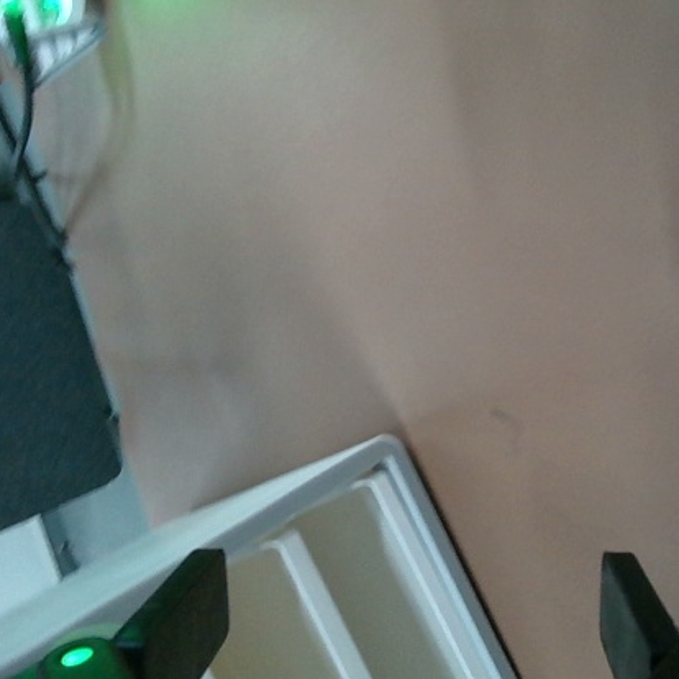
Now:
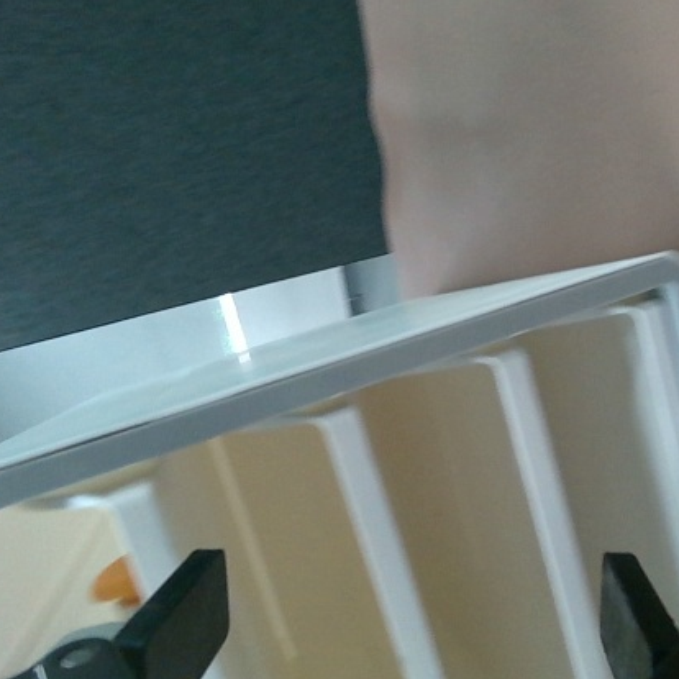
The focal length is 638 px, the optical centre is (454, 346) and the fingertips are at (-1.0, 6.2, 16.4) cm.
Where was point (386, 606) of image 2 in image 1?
out of view
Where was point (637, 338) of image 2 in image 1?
[376, 502]
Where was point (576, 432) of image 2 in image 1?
[350, 587]
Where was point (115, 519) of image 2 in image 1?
out of view
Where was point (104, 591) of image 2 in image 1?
out of view
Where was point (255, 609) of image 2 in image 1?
out of view
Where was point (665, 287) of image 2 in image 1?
[385, 460]
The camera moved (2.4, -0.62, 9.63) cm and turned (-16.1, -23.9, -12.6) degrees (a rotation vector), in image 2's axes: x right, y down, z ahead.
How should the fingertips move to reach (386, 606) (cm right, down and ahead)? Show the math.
In image 1: out of view, so can't triangulate
Depth ≈ 22.2 cm
Right of the camera = (x - centre x) × depth / focal length = (386 - 454) × 22.2 / 638 = -2.4 cm
Down from the camera = (y - centre y) × depth / focal length = (606 - 346) × 22.2 / 638 = 9.0 cm
Offset = (right, down, depth) - fingertips = (-2.4, 9.0, 22.2) - (-1.0, 6.2, 16.4) = (-1.4, 2.8, 5.8) cm
Between the fingers? no
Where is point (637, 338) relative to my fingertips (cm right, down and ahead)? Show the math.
In image 1: (376, 502)
Lens distortion: small
Without the rotation = (376, 502) rotated by (16.1, 23.9, 12.6) degrees = (633, 330)
Shift in y = 330 - 338 = -8 px, too small to triangulate
Depth ≈ 26.7 cm
Right of the camera = (x - centre x) × depth / focal length = (637 - 454) × 26.7 / 638 = 7.7 cm
Down from the camera = (y - centre y) × depth / focal length = (338 - 346) × 26.7 / 638 = -0.3 cm
Offset = (right, down, depth) - fingertips = (7.7, -0.3, 26.7) - (-1.0, 6.2, 16.4) = (8.7, -6.5, 10.3) cm
Between the fingers? no
